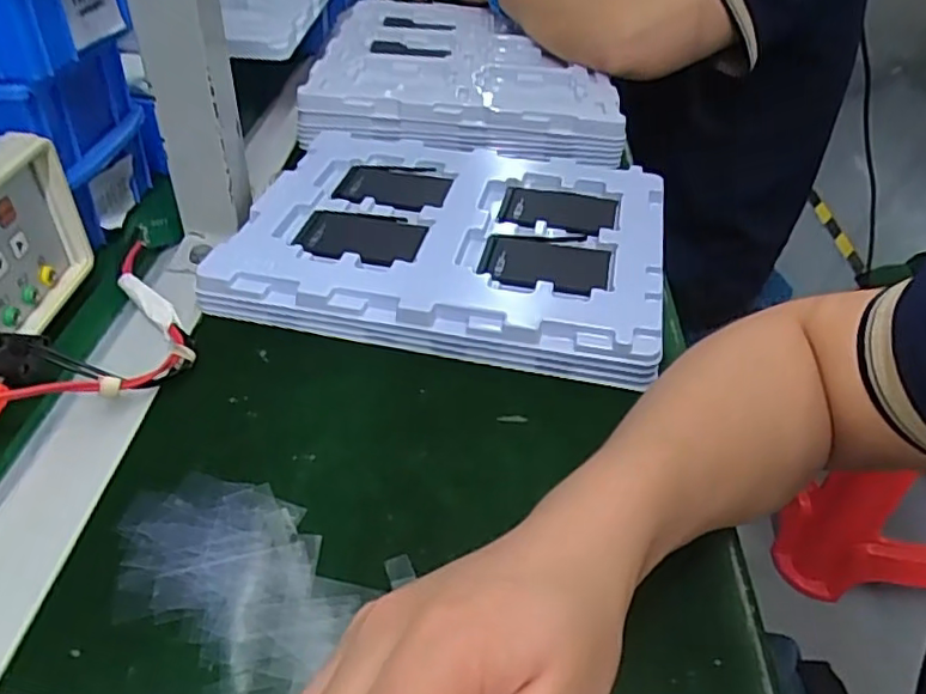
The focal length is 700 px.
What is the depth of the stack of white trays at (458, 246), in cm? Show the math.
Edge pixels: (197, 266), (663, 346)
Actual span ≈ 32.6 cm
Span in pixels = √((663 − 197)² + (346 − 266)²) = 473 px
Distance = focal length × actual span ÷ span in pixels = 700 × 32.6 ÷ 473 = 48.2 cm
